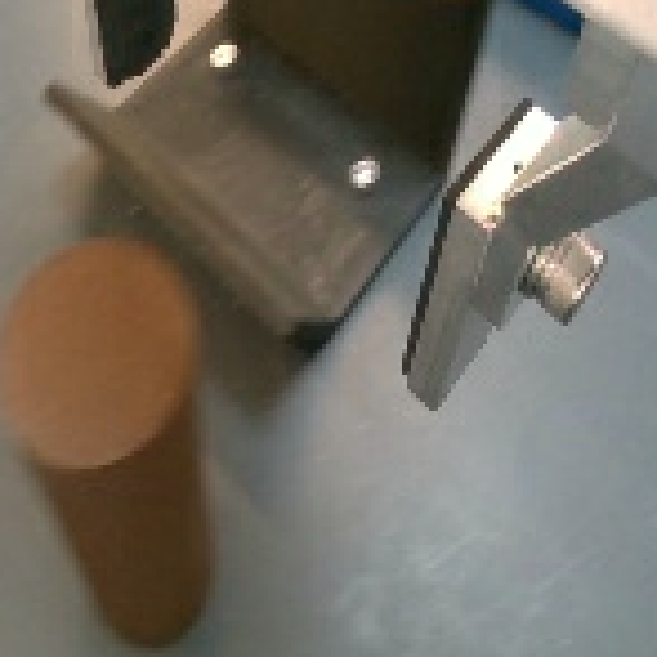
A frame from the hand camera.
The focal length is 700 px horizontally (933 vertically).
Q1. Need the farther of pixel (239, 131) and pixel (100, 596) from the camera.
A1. pixel (239, 131)

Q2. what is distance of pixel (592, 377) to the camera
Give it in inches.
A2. roughly 10.3 inches

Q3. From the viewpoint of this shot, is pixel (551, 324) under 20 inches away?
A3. yes

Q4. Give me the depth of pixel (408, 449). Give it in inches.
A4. roughly 9.6 inches

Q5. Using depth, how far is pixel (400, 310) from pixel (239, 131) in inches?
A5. roughly 3.4 inches

